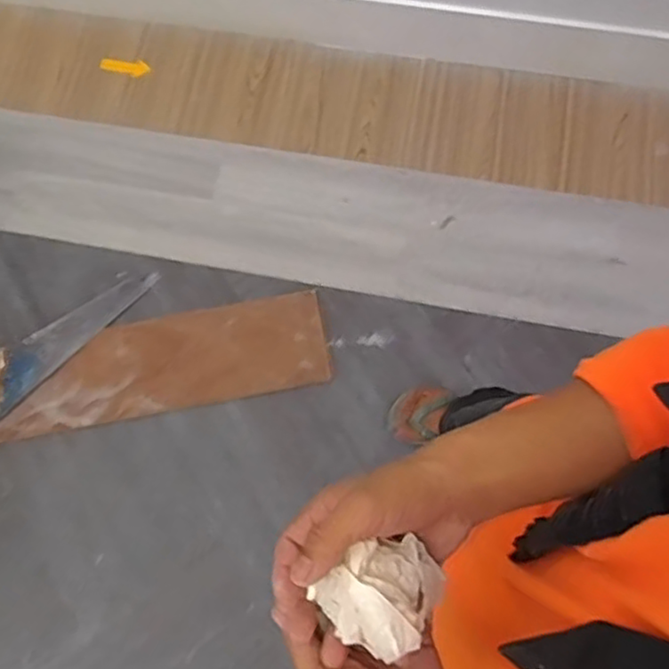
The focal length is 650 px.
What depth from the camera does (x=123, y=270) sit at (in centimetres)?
139.2

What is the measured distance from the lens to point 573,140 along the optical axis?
1.522 m

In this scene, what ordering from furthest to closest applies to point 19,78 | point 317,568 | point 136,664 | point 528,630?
point 19,78, point 136,664, point 528,630, point 317,568

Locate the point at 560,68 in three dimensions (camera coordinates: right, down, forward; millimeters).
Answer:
(500, -592, 1400)

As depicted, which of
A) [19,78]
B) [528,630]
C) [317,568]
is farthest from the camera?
[19,78]

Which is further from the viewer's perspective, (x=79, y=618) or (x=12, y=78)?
(x=12, y=78)

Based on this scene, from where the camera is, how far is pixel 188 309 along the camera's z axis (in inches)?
55.12

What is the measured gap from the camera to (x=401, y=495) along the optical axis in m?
0.392

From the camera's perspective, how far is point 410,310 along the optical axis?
139.2 cm

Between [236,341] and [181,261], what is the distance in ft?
0.689

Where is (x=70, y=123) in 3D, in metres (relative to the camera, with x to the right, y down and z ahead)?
(-0.621, -0.499, 1.471)

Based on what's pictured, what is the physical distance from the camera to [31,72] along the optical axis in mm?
1444

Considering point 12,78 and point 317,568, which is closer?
point 317,568

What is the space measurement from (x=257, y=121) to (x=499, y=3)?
581 mm

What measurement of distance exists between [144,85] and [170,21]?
164 mm

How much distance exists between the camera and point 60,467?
1.316 m

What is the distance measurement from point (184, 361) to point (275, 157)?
0.497 meters

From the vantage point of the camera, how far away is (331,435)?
4.466ft

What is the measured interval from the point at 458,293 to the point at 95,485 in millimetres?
846

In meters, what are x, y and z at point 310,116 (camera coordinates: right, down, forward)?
(-0.054, -0.493, 1.417)

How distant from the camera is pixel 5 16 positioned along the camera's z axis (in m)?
1.413

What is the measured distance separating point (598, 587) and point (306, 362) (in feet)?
3.606

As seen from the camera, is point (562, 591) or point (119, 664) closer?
point (562, 591)
